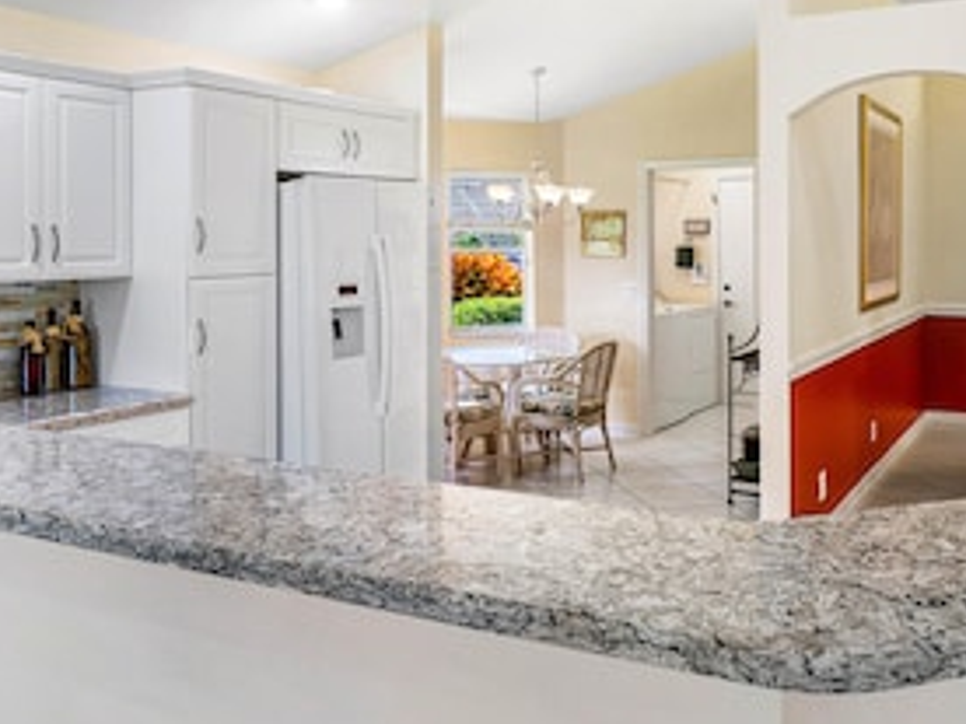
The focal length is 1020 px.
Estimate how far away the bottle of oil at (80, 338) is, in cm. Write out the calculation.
Endpoints: (74, 299), (84, 389)
Real size ~ 36.6 cm
Size in the image = sqrt((84 - 74)**2 + (389 - 299)**2) = 91 px
Depth = focal length * real size / size in the image = 1020 * 36.6 / 91 = 410.2 cm
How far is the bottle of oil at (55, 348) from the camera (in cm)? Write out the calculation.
Endpoints: (54, 306), (55, 391)
Real size ~ 33.3 cm
Size in the image = sqrt((55 - 54)**2 + (391 - 306)**2) = 85 px
Depth = focal length * real size / size in the image = 1020 * 33.3 / 85 = 399.6 cm
